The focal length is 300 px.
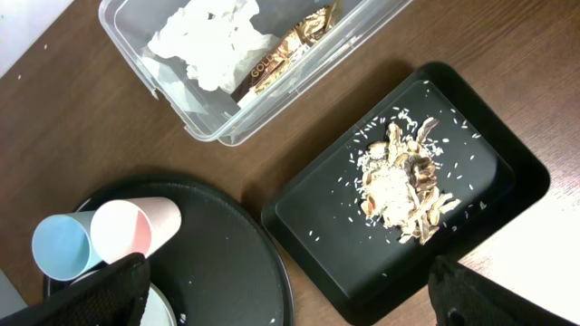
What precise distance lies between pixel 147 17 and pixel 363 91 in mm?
267

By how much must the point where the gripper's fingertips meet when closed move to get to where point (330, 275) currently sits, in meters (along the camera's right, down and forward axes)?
(0.055, 0.111, 0.281)

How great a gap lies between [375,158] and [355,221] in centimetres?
8.2

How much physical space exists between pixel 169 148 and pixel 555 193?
18.87 inches

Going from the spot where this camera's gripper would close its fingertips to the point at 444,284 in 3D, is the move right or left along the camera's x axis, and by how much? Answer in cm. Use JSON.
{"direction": "right", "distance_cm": 4.6}

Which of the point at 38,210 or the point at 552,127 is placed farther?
the point at 38,210

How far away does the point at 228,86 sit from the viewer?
0.363m

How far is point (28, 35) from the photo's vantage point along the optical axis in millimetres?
418

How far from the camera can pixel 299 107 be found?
376 mm

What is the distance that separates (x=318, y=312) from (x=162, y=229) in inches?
8.84

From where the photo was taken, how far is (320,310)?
1.248 ft

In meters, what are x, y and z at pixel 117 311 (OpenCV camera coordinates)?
(-0.046, 0.041, 0.079)

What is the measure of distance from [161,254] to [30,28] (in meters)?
0.370

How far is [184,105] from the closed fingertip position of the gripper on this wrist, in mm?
254

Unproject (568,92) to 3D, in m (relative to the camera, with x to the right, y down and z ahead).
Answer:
(0.318, -0.078, 0.330)

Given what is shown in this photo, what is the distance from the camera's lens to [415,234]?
352mm

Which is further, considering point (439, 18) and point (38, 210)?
point (38, 210)

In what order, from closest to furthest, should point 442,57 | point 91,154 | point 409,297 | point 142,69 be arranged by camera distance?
point 142,69
point 409,297
point 442,57
point 91,154

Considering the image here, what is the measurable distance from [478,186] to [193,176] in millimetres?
358

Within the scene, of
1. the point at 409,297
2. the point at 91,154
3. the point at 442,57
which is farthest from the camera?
the point at 91,154

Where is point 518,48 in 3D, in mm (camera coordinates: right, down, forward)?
(267, -131, 335)

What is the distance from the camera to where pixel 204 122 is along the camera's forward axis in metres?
0.308

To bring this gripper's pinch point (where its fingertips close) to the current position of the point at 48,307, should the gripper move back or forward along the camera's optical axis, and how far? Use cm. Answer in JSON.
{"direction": "back", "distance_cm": 3.5}

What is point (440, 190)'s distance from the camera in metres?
0.349

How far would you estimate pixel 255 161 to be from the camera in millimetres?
387

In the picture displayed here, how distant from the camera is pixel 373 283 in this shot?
36.8 centimetres

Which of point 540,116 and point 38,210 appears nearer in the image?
point 540,116
